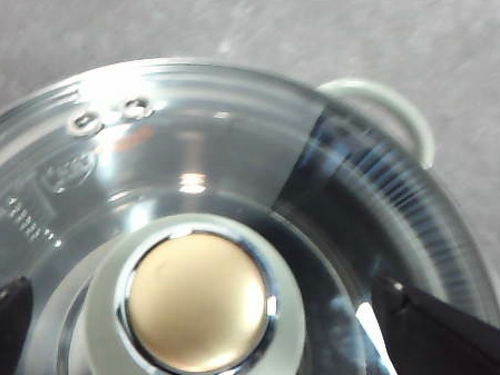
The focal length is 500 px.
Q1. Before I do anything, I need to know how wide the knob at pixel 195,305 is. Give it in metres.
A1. 0.038 metres

